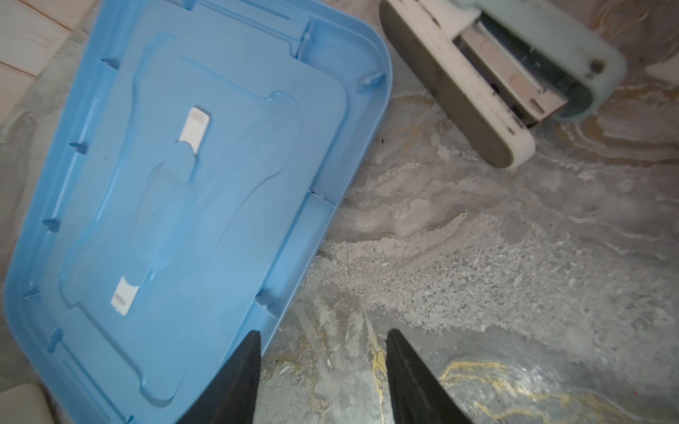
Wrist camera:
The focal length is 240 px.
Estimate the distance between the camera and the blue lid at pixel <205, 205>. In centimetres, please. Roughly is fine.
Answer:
Roughly 17 cm.
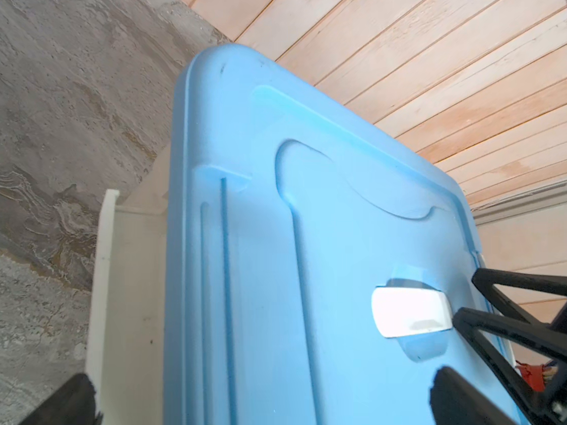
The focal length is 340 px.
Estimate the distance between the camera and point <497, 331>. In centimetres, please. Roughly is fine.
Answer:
Roughly 24 cm.
